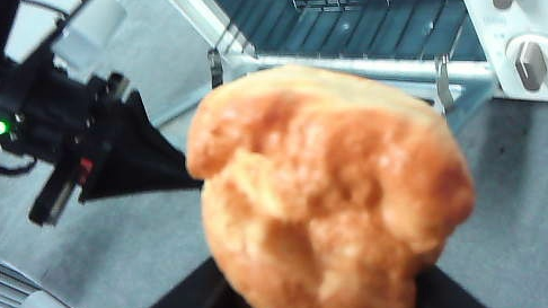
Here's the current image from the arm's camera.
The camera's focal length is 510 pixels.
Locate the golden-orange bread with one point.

(328,193)

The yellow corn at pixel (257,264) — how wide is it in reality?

I'd need a view that shows the yellow corn, and this one doesn't.

